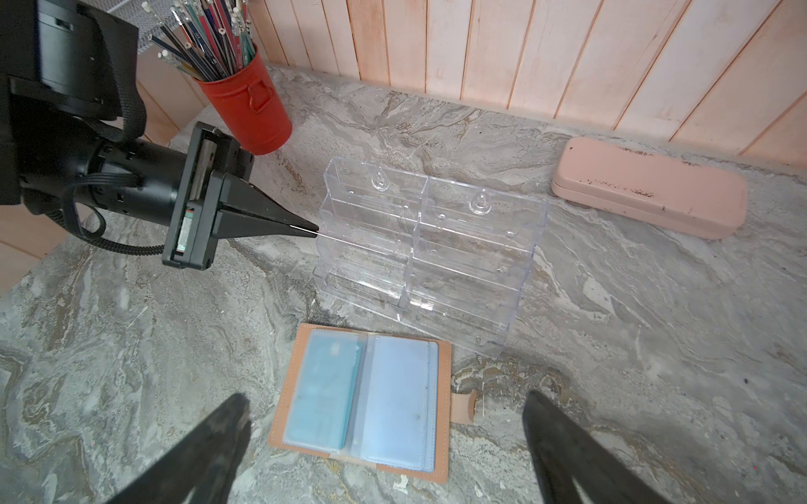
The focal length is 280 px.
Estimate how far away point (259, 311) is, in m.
0.327
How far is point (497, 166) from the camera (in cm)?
37.7
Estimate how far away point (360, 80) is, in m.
0.548
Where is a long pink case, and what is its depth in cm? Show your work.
Location: (690, 198)
Edges: (643, 220), (660, 155)
Span in the image = sqrt((660 - 643)**2 + (220 - 155)**2) = 67 px
Actual span ~ 7.1 cm
Distance = focal length * actual span / span in the image = 280 * 7.1 / 67 = 29.7 cm
